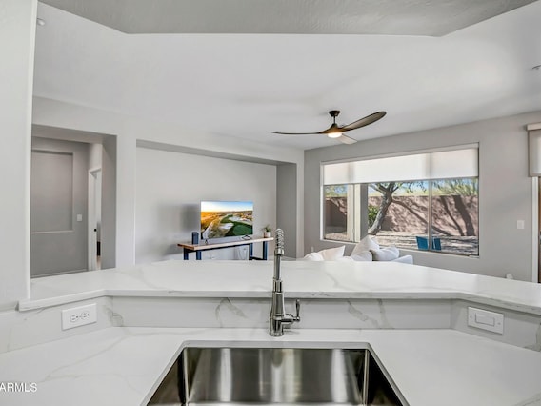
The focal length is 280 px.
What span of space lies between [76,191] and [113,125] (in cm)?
262

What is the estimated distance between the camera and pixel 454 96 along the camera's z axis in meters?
3.10

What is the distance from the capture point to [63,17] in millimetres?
1844

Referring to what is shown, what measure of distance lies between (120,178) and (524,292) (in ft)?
13.5

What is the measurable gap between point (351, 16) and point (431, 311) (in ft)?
4.40

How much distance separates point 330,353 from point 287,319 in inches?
7.7

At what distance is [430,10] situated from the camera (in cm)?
124

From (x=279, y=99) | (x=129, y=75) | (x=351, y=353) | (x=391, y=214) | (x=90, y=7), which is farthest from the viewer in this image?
(x=391, y=214)

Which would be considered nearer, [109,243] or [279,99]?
[279,99]

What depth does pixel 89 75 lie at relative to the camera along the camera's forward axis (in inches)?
105

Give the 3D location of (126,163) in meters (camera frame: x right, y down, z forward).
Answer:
(-1.96, -0.54, 3.86)

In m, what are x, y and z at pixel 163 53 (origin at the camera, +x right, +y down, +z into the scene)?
(-0.85, -1.19, 2.26)

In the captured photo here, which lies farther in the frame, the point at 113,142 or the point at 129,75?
the point at 113,142

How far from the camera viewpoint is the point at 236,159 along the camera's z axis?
5.86 meters

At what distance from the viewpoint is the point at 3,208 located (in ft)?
3.08

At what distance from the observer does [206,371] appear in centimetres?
103

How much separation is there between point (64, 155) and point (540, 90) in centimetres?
717

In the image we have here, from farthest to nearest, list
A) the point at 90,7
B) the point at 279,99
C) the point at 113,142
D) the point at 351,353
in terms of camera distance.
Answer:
the point at 113,142 → the point at 279,99 → the point at 90,7 → the point at 351,353

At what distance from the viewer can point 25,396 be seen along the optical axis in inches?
28.5

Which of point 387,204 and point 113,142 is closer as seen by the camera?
point 113,142

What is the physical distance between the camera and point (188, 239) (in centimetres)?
509

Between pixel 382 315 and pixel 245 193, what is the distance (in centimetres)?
510

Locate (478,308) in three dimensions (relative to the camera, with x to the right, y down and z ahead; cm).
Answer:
(80, 41, 108)
